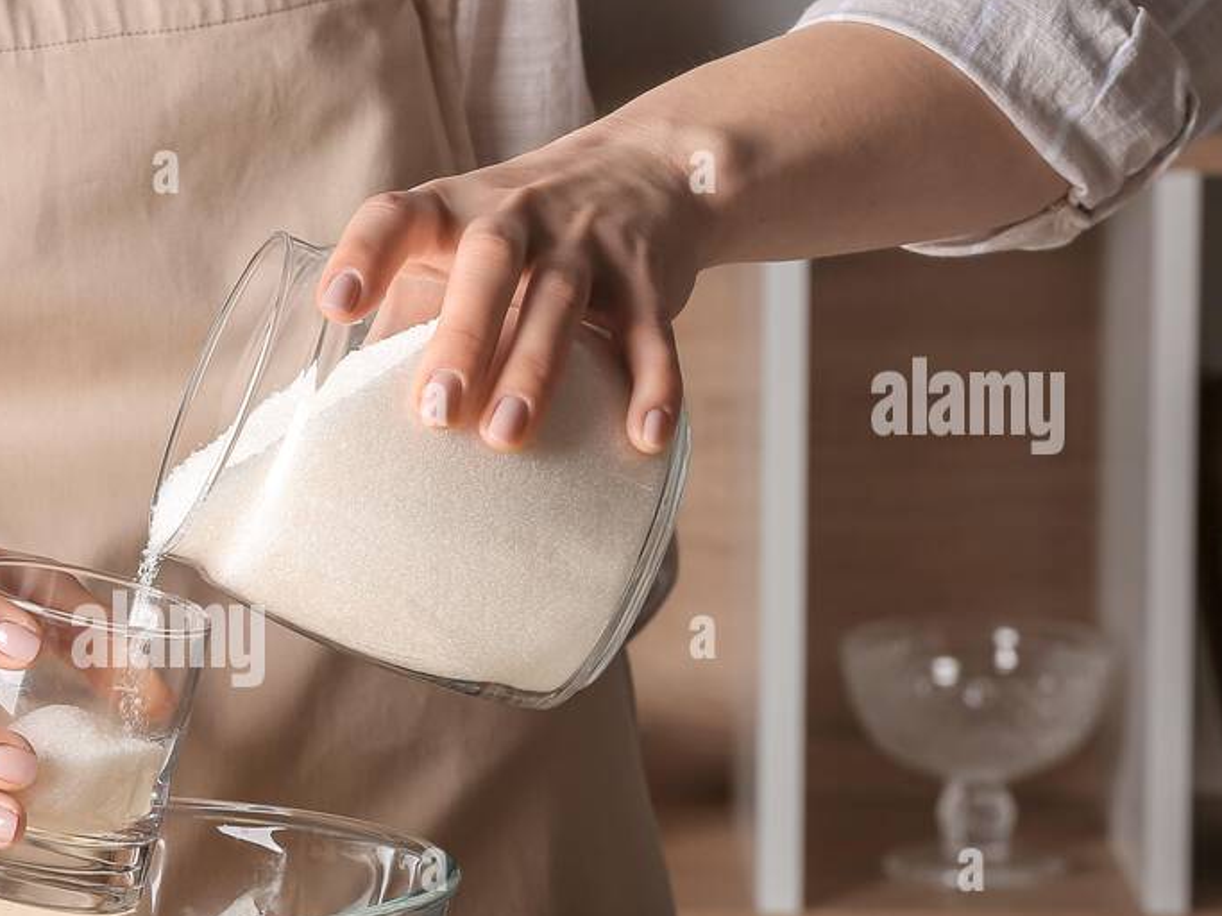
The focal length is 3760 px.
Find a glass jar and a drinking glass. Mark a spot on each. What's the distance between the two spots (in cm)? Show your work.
Glass jar: pixel (410, 500), depth ≈ 102.3 cm
Drinking glass: pixel (77, 734), depth ≈ 106.7 cm
Difference in the image plane ≈ 11.2 cm
Depth difference = 106.7 − 102.3 = 4.4 cm
Total distance = √(difference in the image plane² + depth difference²) = √(11.2² + 4.4²) = 12.0 cm
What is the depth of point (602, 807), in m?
1.426
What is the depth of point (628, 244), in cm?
106.6
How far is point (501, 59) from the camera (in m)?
1.373
